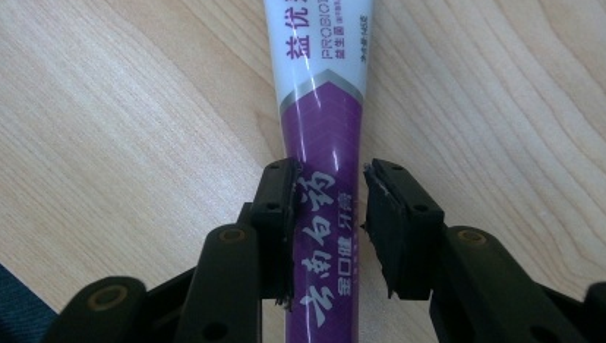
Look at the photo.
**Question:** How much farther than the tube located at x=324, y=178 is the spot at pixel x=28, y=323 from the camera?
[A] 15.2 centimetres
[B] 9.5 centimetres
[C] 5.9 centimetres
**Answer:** [B]

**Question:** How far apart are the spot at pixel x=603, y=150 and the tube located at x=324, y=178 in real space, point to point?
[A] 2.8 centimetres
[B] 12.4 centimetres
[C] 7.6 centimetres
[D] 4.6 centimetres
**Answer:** [B]

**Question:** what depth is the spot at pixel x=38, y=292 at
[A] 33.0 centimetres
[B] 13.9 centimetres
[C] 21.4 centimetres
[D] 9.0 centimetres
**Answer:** [B]

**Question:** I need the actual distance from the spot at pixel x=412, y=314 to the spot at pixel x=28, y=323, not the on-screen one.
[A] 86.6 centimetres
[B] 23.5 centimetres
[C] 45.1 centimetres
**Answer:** [B]

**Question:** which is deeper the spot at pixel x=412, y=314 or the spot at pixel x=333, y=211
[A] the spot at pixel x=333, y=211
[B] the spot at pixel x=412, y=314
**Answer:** [B]

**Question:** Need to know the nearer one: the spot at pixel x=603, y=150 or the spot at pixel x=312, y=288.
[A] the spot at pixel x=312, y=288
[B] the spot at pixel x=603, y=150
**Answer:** [A]

